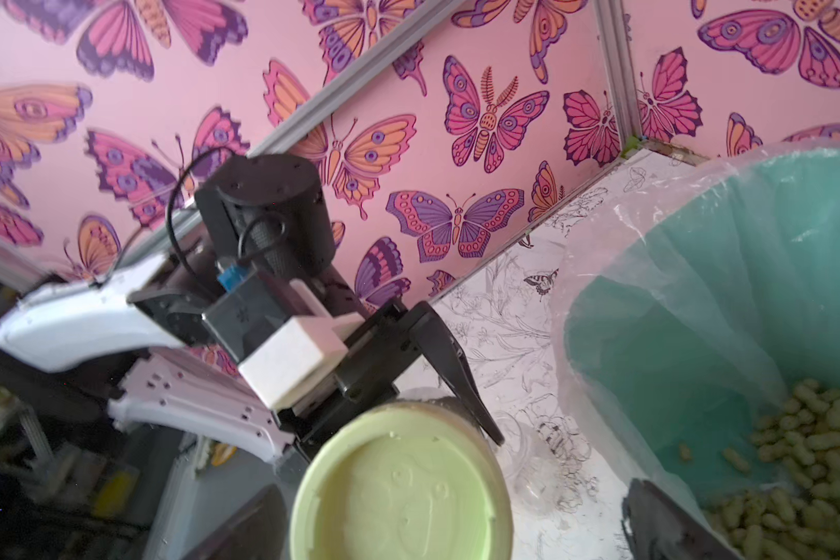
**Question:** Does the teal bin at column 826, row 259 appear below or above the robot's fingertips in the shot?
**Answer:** In the shot, the teal bin at column 826, row 259 is above the robot's fingertips.

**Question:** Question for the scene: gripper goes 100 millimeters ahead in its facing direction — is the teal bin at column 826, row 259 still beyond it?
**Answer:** Yes

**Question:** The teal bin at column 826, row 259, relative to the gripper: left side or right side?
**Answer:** From what I can see, right.

